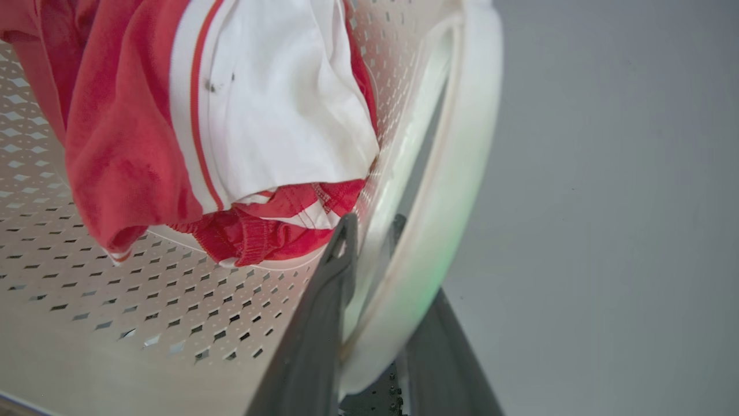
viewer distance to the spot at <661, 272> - 318 millimetres.
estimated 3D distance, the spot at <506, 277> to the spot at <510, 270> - 9 millimetres.
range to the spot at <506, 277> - 324 millimetres.
